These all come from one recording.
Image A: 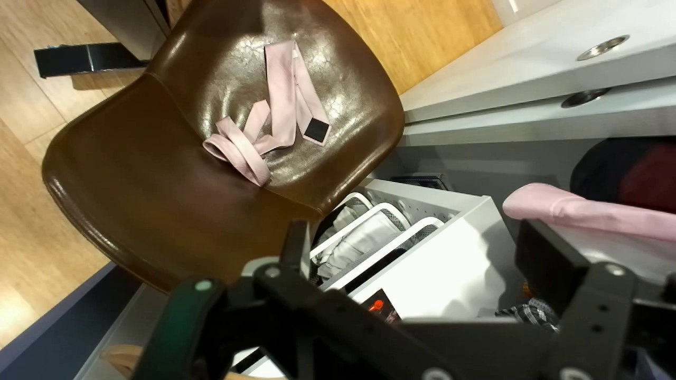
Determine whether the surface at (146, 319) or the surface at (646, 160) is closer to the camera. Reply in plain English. The nearer one is the surface at (646, 160).
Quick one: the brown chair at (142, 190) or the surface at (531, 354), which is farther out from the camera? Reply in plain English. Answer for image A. I think the brown chair at (142, 190).
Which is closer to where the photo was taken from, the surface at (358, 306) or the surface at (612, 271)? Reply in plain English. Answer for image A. The surface at (358, 306) is closest.
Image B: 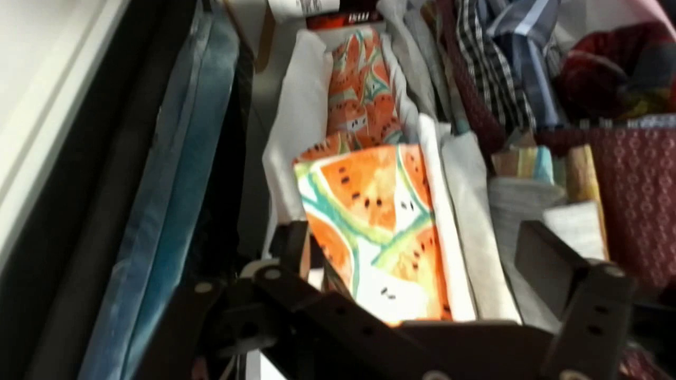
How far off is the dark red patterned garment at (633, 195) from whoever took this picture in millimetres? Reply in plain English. Its depth is about 207 millimetres.
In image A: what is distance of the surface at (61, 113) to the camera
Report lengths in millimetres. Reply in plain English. That's 1193 millimetres.
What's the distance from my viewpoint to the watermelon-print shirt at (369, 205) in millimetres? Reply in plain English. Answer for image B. I'd estimate 269 millimetres.
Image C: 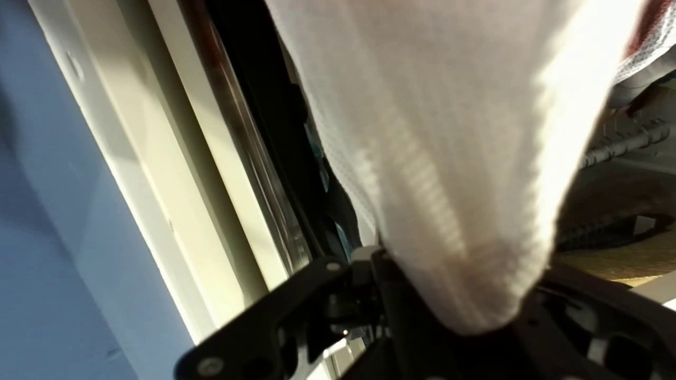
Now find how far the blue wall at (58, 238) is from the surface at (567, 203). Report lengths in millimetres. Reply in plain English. About 837 millimetres.
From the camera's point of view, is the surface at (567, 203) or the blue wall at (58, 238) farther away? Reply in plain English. My answer is the surface at (567, 203).
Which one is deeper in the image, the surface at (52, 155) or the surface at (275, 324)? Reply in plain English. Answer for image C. The surface at (52, 155), by depth.
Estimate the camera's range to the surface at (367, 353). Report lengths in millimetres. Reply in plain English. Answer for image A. 78 millimetres.
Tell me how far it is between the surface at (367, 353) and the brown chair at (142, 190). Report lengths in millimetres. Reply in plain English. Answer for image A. approx 567 millimetres
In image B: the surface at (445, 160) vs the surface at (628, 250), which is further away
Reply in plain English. Looks like the surface at (445, 160).
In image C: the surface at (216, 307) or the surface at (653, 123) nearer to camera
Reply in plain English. The surface at (216, 307) is nearer.
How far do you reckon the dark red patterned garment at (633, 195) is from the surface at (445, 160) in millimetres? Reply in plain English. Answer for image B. Looks like 116 millimetres.
